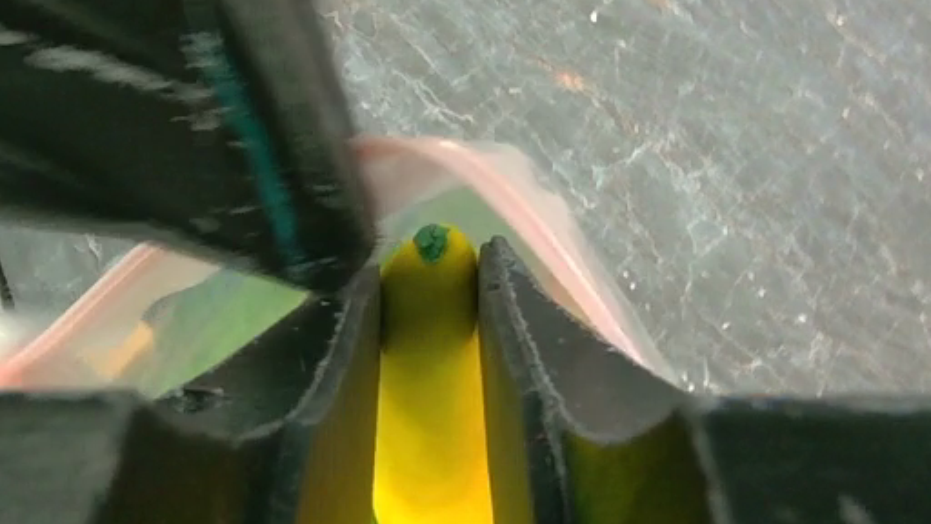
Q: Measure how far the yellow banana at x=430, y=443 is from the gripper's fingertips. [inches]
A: It measures 1.4in.
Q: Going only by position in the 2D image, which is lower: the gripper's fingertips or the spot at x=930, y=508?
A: The spot at x=930, y=508 is lower in the 2D image.
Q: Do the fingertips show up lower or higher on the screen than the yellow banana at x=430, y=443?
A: In the shot, the fingertips appear higher than the yellow banana at x=430, y=443.
